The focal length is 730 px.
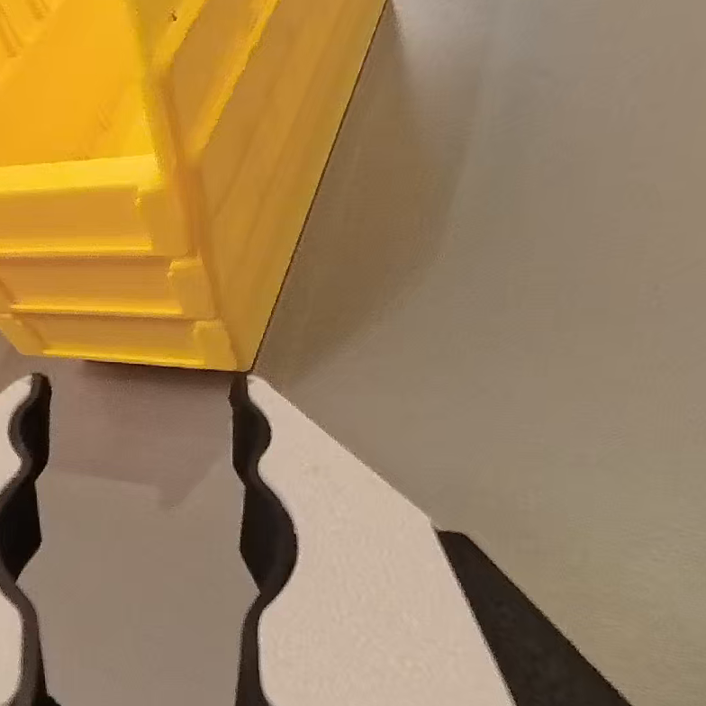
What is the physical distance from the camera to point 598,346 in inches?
10.76

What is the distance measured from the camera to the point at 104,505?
0.254m

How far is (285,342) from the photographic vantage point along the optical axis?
293 mm

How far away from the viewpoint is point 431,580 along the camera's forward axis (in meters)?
0.088

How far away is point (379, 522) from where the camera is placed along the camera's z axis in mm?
97

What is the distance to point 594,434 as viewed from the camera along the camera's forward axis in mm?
252

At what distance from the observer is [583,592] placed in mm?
219

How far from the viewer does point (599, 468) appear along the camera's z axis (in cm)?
24.4

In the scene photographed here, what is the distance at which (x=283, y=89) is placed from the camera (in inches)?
10.95
